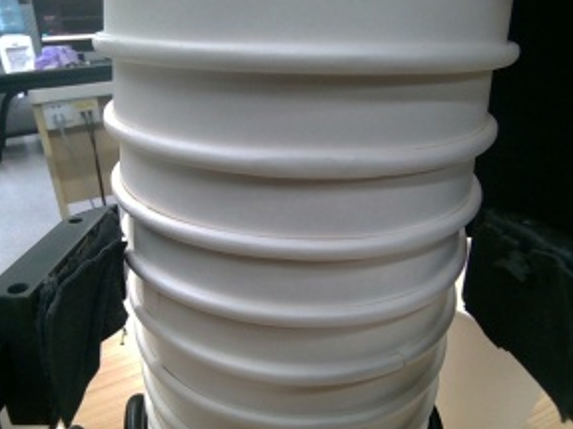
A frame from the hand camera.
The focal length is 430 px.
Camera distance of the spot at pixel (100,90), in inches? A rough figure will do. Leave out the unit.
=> 54
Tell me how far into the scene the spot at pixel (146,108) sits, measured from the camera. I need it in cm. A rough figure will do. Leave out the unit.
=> 6
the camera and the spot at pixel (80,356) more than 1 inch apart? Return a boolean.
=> true
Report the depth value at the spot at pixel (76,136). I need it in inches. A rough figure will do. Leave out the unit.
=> 54
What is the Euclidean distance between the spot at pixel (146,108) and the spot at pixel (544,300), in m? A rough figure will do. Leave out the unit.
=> 0.08
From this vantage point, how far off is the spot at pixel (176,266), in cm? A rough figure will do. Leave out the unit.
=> 7
